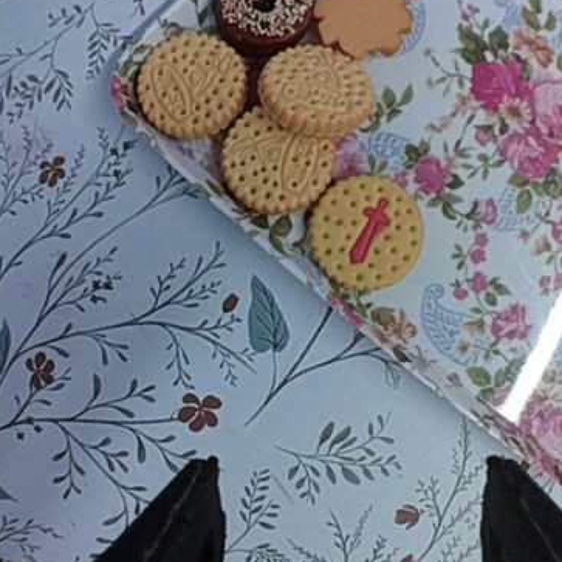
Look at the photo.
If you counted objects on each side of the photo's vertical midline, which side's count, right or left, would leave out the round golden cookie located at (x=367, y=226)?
Left.
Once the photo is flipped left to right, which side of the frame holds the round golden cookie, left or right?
Left.
